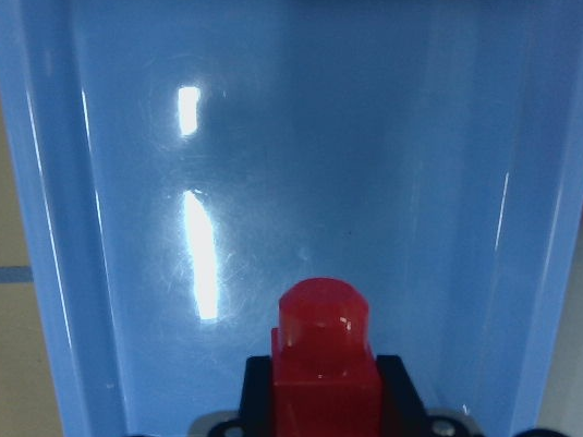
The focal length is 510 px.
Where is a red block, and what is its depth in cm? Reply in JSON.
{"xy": [323, 364], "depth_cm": 14.1}
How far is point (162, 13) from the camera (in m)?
0.23
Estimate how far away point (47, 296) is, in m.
0.24
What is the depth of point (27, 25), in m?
0.21
